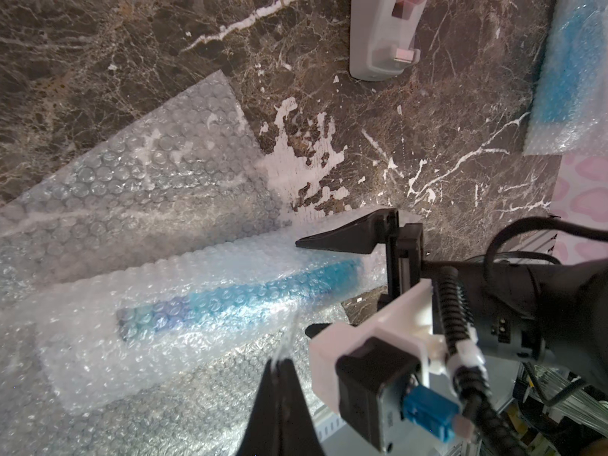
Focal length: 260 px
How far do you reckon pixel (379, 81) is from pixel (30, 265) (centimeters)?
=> about 34.1 centimeters
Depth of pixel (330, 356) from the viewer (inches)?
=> about 4.7 inches
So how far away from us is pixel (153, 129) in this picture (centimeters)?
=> about 18.0 centimeters
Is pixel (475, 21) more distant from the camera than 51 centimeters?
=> nope
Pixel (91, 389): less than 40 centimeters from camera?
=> yep
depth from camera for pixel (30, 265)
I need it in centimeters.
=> about 16.0 centimeters
